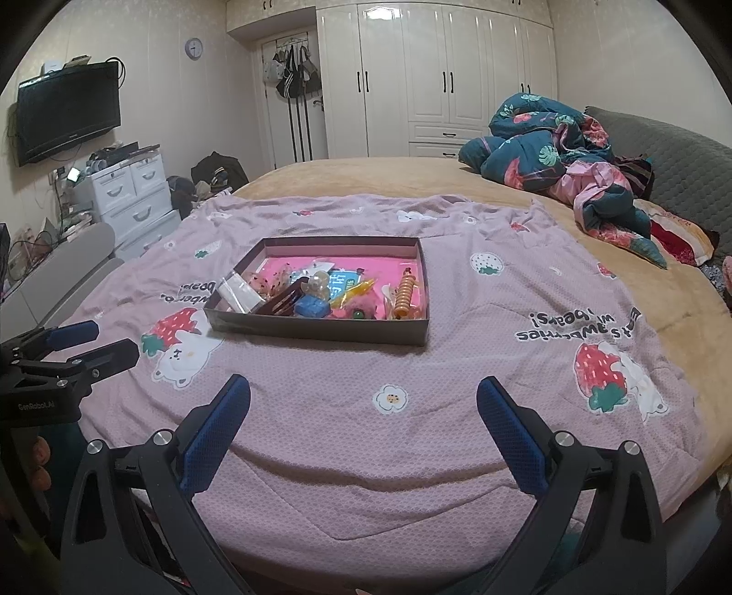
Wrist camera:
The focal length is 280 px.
I'm trying to figure out how much farther back point column 487, row 320 is than point column 382, row 453. Any idea? In inches, please. Use a full sentence. Taking point column 382, row 453 as the reference, point column 487, row 320 is farther away by 5.1in.
Is distance camera to point column 246, row 128 smaller than 70in? Return a boolean. False
Depth-wise, how much farther is point column 492, row 168 than point column 479, row 240? In inches, please. Use a full sentence. How much farther point column 492, row 168 is than point column 479, row 240 from the camera: 21.7in.
I want to know how far point column 254, row 154 is from the camera. In inches, please. Tell me briefly. From the lens, point column 254, row 154 is about 112.4in away.
How far from point column 370, row 63 is point column 479, row 240? In inches, please. Use a full sentence. Between point column 479, row 240 and point column 370, row 63, the distance is 99.1in.
what is distance of point column 370, row 63 to the camera
In inches, please. Use a full sentence. The camera sees point column 370, row 63 at a depth of 75.7in.
